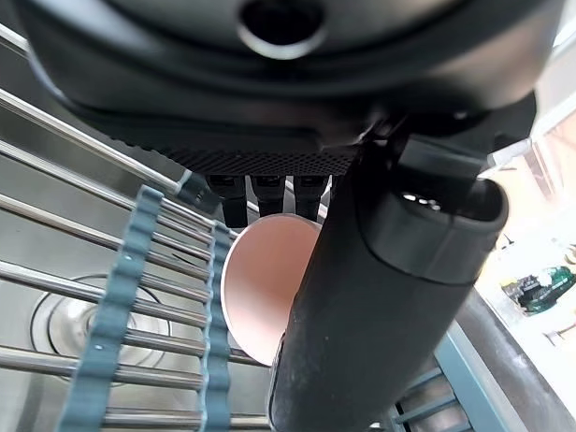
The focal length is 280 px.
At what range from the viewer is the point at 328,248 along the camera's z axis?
0.218 feet

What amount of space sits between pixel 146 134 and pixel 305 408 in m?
0.09

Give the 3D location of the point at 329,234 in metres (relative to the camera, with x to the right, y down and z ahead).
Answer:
(0.010, 0.004, 0.066)

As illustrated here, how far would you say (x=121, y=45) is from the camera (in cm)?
4.5

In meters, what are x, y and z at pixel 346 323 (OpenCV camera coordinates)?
(0.014, 0.027, 0.069)

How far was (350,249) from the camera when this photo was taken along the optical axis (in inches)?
2.38

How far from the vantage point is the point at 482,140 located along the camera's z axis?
54 mm

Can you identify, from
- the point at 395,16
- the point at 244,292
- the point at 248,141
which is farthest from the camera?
the point at 244,292

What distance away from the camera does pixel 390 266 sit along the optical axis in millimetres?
58

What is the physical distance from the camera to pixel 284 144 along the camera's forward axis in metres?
0.06

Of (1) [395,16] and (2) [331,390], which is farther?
(2) [331,390]

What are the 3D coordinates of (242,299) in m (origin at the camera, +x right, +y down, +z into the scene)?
(-0.023, 0.042, 0.139)

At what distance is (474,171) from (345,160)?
1.46 inches

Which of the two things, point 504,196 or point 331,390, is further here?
point 331,390

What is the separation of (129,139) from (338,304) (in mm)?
61

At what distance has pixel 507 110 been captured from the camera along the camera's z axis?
54 millimetres

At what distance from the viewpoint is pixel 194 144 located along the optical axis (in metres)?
0.07

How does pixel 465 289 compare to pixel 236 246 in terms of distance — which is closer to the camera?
pixel 465 289

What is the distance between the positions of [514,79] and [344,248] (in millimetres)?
42

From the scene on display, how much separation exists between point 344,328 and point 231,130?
0.177 feet

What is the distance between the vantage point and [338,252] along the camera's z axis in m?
0.06

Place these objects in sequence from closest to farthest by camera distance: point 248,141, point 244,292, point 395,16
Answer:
point 395,16 → point 248,141 → point 244,292
